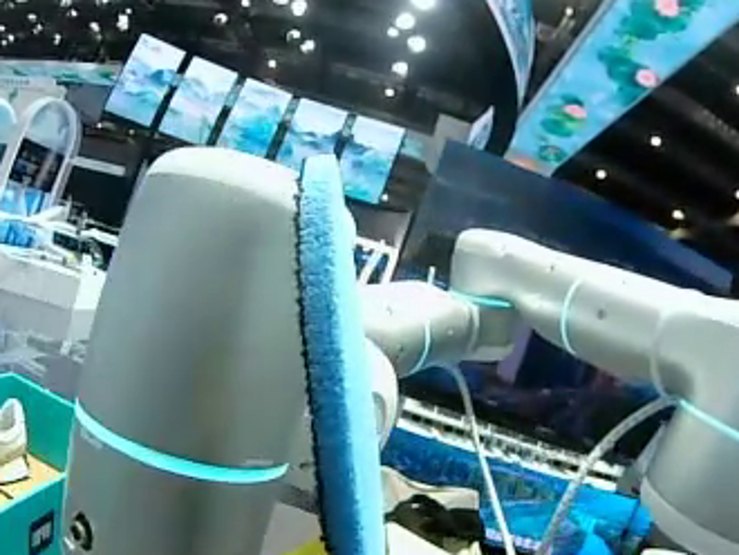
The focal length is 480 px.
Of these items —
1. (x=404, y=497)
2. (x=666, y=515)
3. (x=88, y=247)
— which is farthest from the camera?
(x=88, y=247)

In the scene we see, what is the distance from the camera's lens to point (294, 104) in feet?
21.497

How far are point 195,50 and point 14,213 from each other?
363.0cm

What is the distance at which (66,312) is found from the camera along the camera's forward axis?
4.339 metres

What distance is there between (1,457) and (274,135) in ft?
21.119

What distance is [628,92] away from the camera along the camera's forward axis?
4118 millimetres

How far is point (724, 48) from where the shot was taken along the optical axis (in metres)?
3.278

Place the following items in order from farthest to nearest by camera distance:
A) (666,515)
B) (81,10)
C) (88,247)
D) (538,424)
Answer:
(81,10) > (88,247) > (538,424) > (666,515)

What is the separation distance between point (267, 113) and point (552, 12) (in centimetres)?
404.6

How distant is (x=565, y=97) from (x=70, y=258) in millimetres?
5759

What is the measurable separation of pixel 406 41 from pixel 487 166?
12.386 ft

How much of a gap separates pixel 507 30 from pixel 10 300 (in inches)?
224.91

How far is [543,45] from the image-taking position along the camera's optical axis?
4.578 m

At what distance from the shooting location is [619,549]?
197.1cm

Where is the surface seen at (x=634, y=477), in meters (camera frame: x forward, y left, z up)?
(2.044, -1.401, -1.008)

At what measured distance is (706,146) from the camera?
4601 mm

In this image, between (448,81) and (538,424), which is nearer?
(538,424)

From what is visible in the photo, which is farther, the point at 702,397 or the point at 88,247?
the point at 88,247

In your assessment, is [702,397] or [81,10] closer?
[702,397]

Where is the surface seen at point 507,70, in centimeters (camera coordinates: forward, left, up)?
(494.6, -152.5, 243.6)

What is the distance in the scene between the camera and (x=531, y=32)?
4377mm

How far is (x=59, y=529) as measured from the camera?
1.458 ft

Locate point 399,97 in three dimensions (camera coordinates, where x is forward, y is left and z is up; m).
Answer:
(6.582, -0.411, 2.649)
